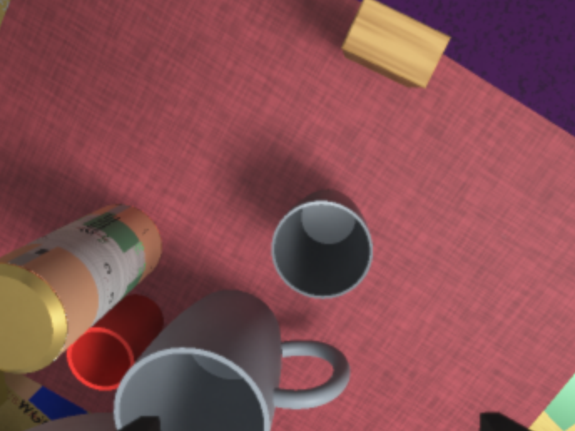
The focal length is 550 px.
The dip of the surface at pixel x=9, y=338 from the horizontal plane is 0 degrees.
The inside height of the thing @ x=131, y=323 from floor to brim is 2 inches.
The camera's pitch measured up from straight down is 15 degrees.
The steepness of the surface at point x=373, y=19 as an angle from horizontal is 0 degrees.
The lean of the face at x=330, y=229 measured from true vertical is 90 degrees.
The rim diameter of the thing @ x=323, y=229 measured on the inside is 2 inches.
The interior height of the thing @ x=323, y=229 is 3 inches.
